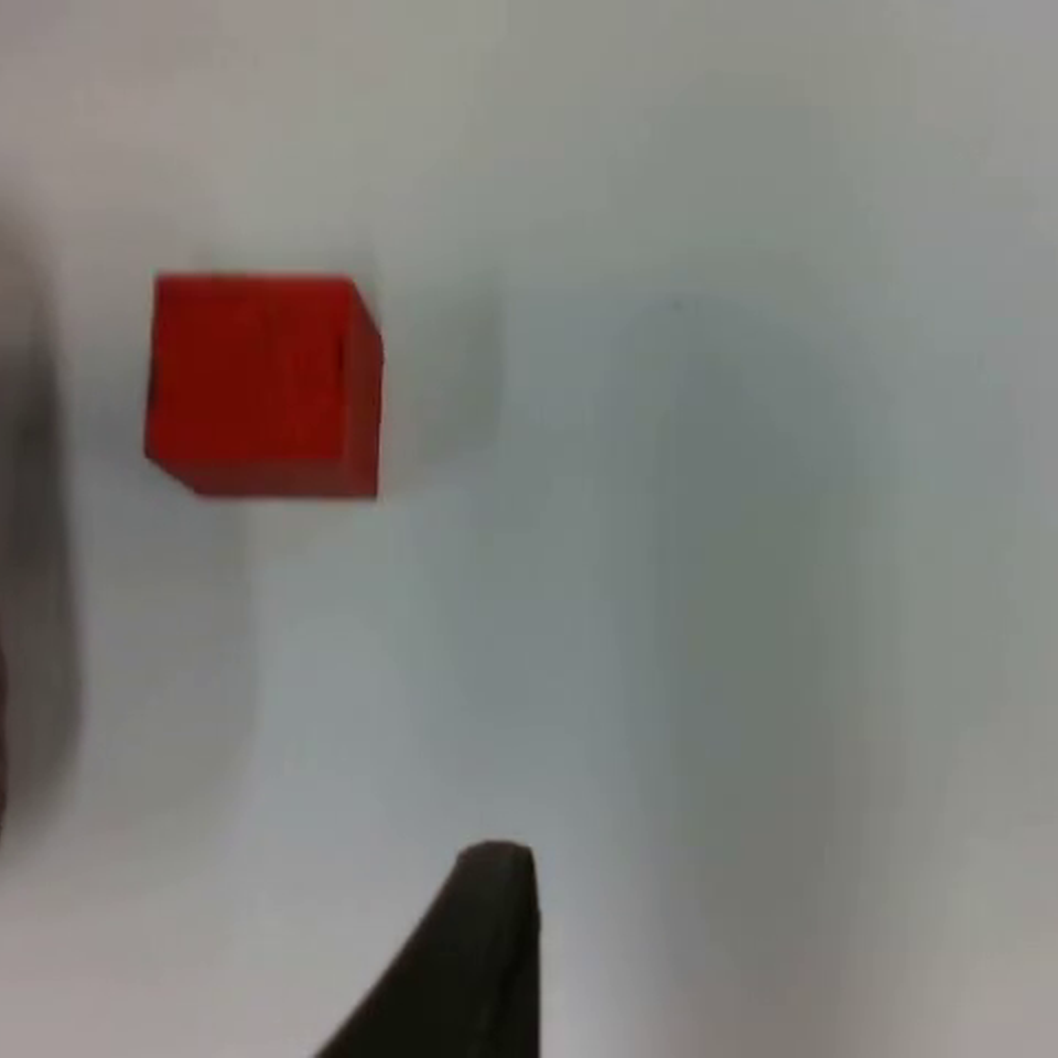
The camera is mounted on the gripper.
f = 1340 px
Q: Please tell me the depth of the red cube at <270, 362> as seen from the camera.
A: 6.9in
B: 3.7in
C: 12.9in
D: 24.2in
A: C
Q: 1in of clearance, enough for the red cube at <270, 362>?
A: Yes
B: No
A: B
